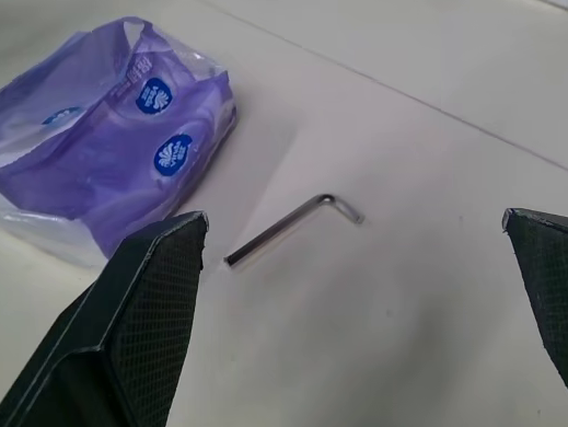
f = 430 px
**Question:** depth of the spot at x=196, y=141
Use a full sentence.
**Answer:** The estimated depth of the spot at x=196, y=141 from the camera is 23.3 centimeters.

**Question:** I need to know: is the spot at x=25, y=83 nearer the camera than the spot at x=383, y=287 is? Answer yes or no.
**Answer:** No.

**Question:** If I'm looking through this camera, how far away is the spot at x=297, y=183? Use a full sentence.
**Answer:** The camera is separated from the spot at x=297, y=183 by 24.0 centimeters.

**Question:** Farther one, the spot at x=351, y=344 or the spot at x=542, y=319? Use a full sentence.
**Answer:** Comparing the spot at x=351, y=344 with the spot at x=542, y=319, the object at greater depth is the spot at x=351, y=344.

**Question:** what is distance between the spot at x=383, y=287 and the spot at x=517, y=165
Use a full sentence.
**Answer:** In the real scene, the spot at x=383, y=287 and the spot at x=517, y=165 are separated by 12.1 centimeters, point to point.

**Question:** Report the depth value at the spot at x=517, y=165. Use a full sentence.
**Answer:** In this image, the depth of the spot at x=517, y=165 is roughly 24.6 centimeters.

